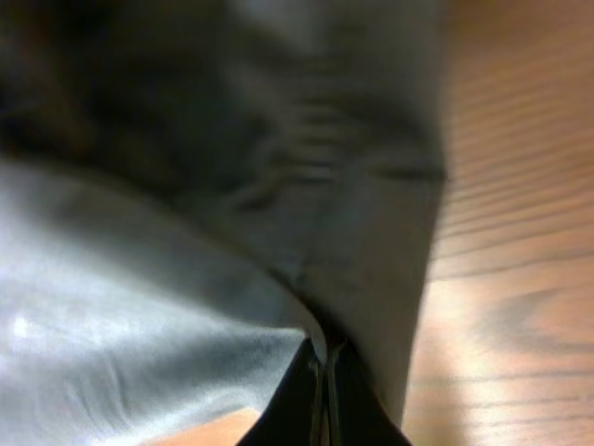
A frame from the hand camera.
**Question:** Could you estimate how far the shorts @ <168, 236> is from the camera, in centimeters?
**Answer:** About 20.0 centimeters.

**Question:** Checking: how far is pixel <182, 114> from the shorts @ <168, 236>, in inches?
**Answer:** About 2.3 inches.

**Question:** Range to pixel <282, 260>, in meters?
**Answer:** About 0.191 meters.

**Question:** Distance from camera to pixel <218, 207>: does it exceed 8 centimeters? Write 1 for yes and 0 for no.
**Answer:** 1

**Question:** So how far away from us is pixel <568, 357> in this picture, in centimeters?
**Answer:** About 19.9 centimeters.

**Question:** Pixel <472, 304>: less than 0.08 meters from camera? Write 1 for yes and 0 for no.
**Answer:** 0

